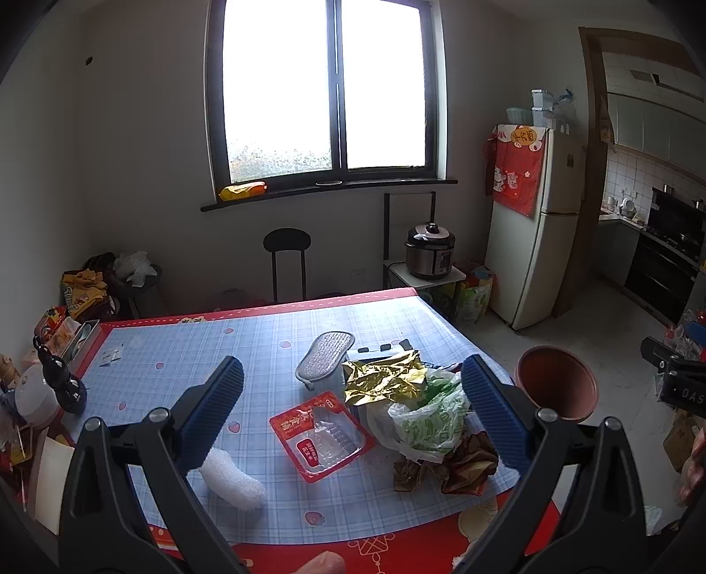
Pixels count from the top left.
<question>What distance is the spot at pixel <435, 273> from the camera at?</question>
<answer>The camera sees the spot at pixel <435, 273> at a depth of 1.46m.</answer>
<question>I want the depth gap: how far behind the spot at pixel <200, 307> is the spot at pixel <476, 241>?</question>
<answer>Relative to the camera, the spot at pixel <476, 241> is deeper than the spot at pixel <200, 307> by 0.47m.</answer>
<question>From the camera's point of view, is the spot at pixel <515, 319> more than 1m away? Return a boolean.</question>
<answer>True</answer>
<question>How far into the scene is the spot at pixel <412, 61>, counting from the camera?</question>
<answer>Relative to the camera, the spot at pixel <412, 61> sits at a depth of 1.35m.</answer>
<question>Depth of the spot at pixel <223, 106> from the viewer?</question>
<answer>Seen from the camera, the spot at pixel <223, 106> lies at a depth of 1.12m.</answer>
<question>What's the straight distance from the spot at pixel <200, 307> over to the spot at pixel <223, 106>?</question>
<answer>A straight line from the spot at pixel <200, 307> to the spot at pixel <223, 106> would be 1.20m long.</answer>
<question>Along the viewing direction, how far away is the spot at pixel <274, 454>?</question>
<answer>The camera sees the spot at pixel <274, 454> at a depth of 0.39m.</answer>
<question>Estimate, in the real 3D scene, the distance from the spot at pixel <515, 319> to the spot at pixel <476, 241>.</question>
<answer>The segment joining the spot at pixel <515, 319> and the spot at pixel <476, 241> has a length of 0.68m.</answer>
